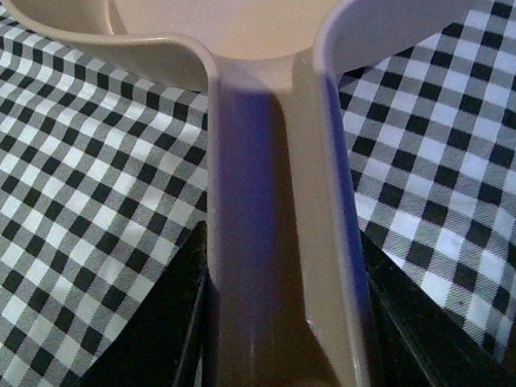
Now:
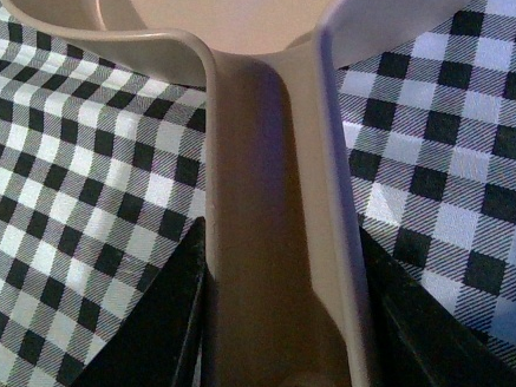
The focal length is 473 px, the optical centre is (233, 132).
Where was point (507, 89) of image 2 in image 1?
[357, 145]
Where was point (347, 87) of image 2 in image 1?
hidden
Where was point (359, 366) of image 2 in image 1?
on the gripper
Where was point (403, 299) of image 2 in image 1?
on the gripper
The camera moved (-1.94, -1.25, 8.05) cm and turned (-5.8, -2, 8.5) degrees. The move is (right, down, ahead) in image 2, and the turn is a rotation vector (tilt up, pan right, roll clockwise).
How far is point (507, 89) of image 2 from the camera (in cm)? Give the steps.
Same point in image 1: (357, 145)
Lens distortion: small
Without the rotation = (357, 145) rotated by (5.8, 2, -8.5) degrees = (372, 77)
Disparity in x = 372 - 507 = -135 px
Pixels from centre = 372 - 233 = 139 px
Depth = (focal length · move right - pixels from centre · move ahead) / disparity = (473 · (-1.94) - 139 · 8.05) / (-135) = (-917.62 - 1118.95) / (-135) = -2036.57 / (-135) = 15.1 cm
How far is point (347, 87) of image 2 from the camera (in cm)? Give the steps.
Same point in image 1: hidden, so can't triangulate
Depth ≈ 16.8 cm
